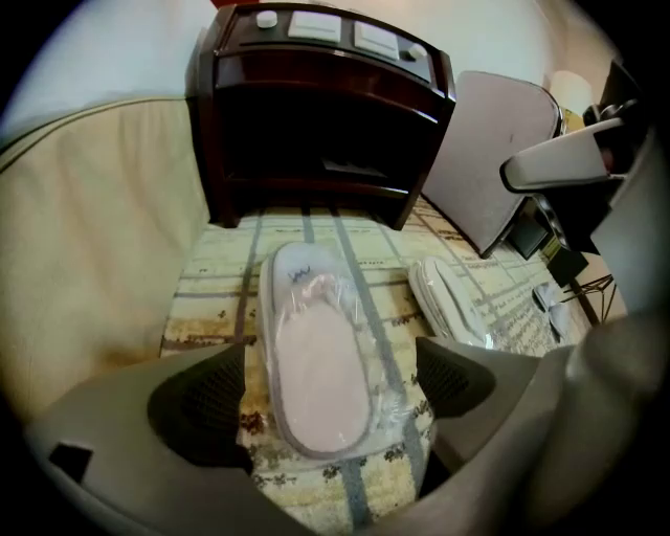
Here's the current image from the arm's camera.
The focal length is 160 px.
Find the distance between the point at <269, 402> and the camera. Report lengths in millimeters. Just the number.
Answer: 159
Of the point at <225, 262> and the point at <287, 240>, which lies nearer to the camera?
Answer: point at <225, 262>
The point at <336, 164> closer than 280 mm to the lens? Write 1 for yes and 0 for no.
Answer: 0
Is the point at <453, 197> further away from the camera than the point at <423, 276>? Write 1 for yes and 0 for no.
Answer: 1
